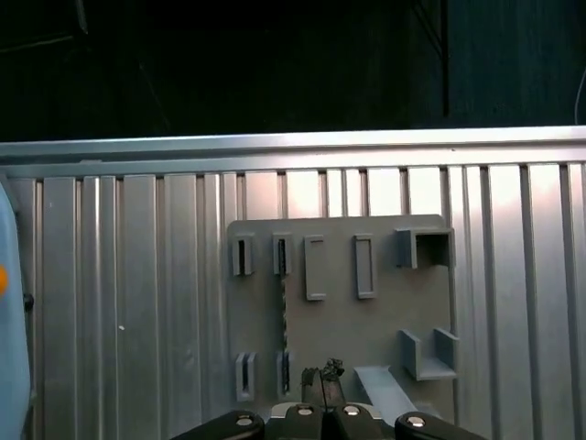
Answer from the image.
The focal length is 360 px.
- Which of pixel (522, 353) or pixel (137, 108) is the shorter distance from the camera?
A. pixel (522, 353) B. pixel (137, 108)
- A. pixel (522, 353)
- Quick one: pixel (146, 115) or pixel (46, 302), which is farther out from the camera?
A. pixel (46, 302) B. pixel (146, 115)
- B. pixel (146, 115)
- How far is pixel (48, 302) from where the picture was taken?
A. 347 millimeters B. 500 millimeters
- A. 347 millimeters
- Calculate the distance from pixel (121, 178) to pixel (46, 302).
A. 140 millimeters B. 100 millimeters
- A. 140 millimeters
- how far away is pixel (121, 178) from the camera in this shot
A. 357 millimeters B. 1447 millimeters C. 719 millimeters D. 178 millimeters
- A. 357 millimeters
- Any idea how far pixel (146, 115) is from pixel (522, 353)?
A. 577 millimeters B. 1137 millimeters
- B. 1137 millimeters
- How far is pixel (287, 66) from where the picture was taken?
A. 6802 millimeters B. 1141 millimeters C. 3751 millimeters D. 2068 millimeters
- B. 1141 millimeters
